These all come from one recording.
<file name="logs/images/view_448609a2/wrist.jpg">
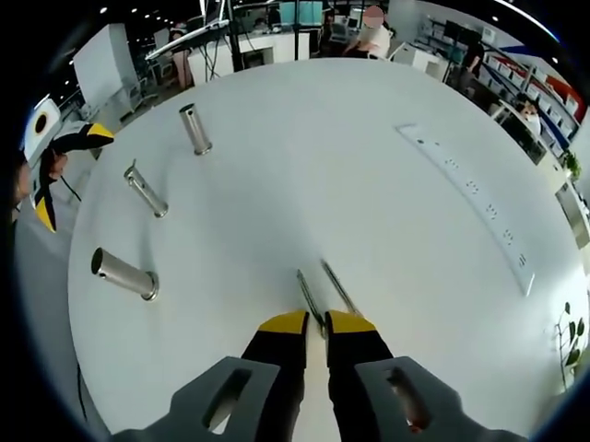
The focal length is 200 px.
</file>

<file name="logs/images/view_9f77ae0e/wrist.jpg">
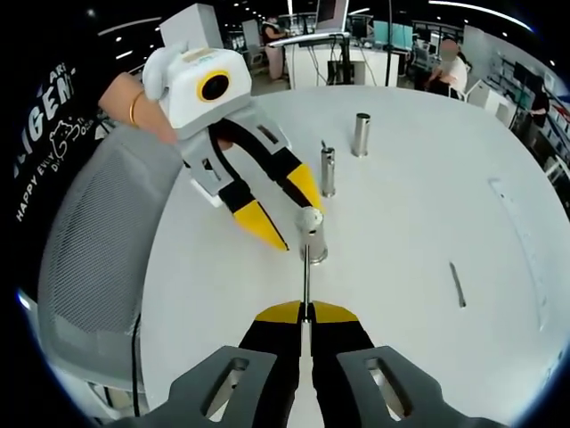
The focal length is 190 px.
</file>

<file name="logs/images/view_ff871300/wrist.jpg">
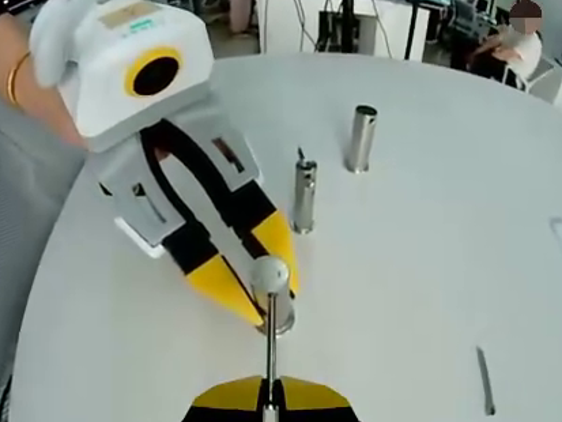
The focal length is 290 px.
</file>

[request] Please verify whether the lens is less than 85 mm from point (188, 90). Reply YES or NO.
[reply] NO
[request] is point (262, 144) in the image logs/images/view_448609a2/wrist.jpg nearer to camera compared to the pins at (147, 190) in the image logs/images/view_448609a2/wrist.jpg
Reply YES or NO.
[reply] NO
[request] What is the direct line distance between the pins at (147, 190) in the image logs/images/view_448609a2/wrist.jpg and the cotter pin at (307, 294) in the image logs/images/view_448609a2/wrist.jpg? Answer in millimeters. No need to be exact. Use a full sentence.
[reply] Measured in 3D, the distance from the pins at (147, 190) in the image logs/images/view_448609a2/wrist.jpg to the cotter pin at (307, 294) in the image logs/images/view_448609a2/wrist.jpg is 167 mm.
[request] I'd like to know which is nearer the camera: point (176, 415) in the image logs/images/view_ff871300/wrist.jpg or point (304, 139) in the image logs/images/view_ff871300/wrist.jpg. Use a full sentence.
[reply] Weighing point (176, 415) in the image logs/images/view_ff871300/wrist.jpg against point (304, 139) in the image logs/images/view_ff871300/wrist.jpg for camera distance, the nearer is point (176, 415) in the image logs/images/view_ff871300/wrist.jpg.
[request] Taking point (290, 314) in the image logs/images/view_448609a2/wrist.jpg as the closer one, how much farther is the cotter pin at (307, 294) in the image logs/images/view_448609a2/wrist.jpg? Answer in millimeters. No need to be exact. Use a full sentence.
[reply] Relative to point (290, 314) in the image logs/images/view_448609a2/wrist.jpg, the cotter pin at (307, 294) in the image logs/images/view_448609a2/wrist.jpg is further back by 28 mm.
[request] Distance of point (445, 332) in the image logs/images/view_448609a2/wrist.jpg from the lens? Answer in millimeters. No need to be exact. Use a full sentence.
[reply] From the look of it, point (445, 332) in the image logs/images/view_448609a2/wrist.jpg is 110 mm from the camera.
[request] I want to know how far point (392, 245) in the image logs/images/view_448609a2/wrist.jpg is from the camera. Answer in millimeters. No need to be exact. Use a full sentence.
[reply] Along the camera's viewing axis, point (392, 245) in the image logs/images/view_448609a2/wrist.jpg is 149 mm out.
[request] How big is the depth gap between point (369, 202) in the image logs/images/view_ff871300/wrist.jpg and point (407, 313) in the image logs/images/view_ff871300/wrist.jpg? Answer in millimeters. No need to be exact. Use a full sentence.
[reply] Measured from the camera, point (369, 202) in the image logs/images/view_ff871300/wrist.jpg sits behind point (407, 313) in the image logs/images/view_ff871300/wrist.jpg by 69 mm.
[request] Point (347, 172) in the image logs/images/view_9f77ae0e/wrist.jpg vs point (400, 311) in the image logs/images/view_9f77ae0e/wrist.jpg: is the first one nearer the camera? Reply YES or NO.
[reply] NO
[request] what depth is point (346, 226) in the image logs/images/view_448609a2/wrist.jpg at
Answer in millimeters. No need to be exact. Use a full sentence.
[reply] Point (346, 226) in the image logs/images/view_448609a2/wrist.jpg lies at roughly 158 mm from the camera.
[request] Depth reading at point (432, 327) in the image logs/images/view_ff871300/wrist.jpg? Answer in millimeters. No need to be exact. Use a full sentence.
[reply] Along the camera's viewing axis, point (432, 327) in the image logs/images/view_ff871300/wrist.jpg is 172 mm out.
